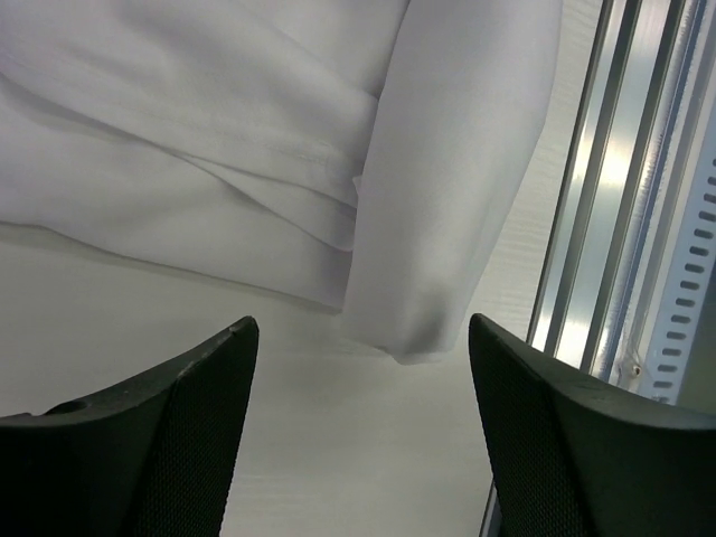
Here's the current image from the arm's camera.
Weighing point (73, 347) against point (587, 40) for camera distance, the nearer is point (73, 347).
From the camera's viewpoint, the closer of point (399, 461) and point (648, 386) is point (399, 461).
Relative to the camera, point (393, 412) sits at a depth of 0.227 meters.
Seen from the camera, point (99, 206) lies at a depth of 0.169 meters.
The camera is separated from point (349, 112) by 0.190 meters.
Point (399, 461) and point (393, 412) sit about 0.029 meters from each other.
Straight-line distance, point (648, 386) to point (99, 206): 0.320 meters.
